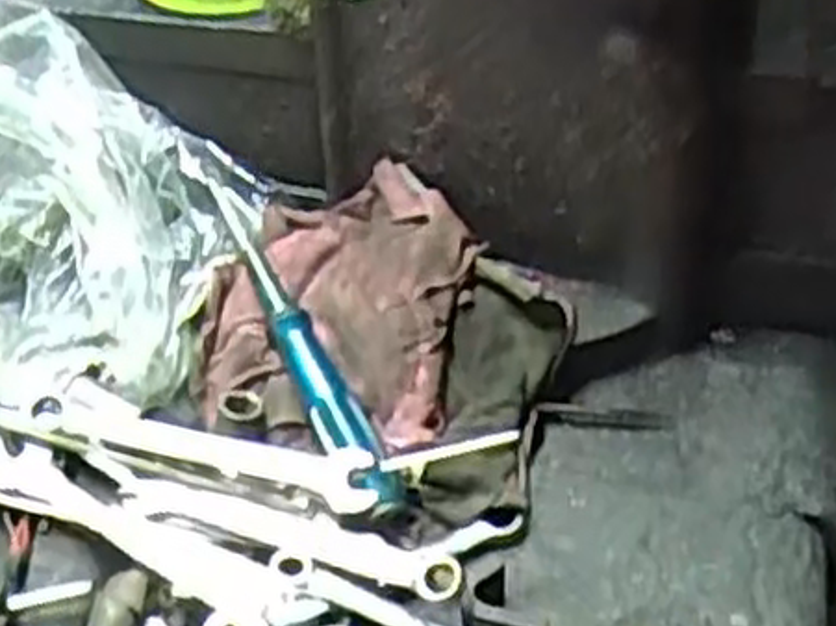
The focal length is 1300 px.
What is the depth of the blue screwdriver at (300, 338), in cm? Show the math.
Edges: (210, 183), (398, 508)
Real size parallel to the image plane ≈ 17.4 cm
Size in the image = √((398 − 210)² + (508 − 183)²) = 375 px
Depth = focal length × real size / size in the image = 1300 × 17.4 / 375 = 60.3 cm
